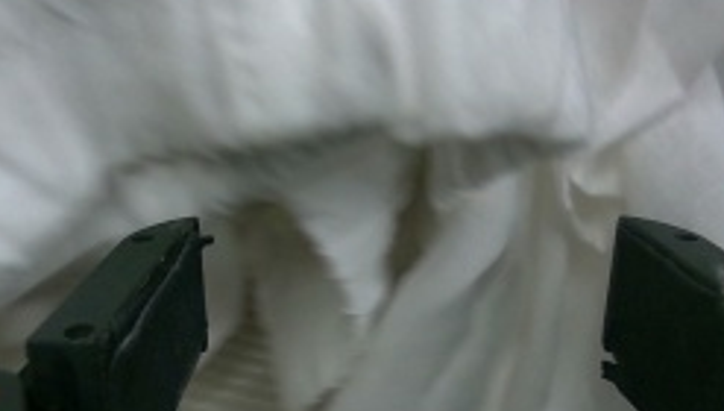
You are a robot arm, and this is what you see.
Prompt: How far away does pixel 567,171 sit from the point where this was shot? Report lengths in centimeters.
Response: 16 cm

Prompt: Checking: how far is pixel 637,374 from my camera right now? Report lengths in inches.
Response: 3 in

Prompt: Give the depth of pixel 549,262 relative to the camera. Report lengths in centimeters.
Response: 16 cm

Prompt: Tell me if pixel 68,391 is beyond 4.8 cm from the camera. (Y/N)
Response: Y

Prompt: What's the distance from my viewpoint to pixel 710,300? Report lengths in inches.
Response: 3 in

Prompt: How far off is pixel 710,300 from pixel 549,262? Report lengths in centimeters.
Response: 9 cm

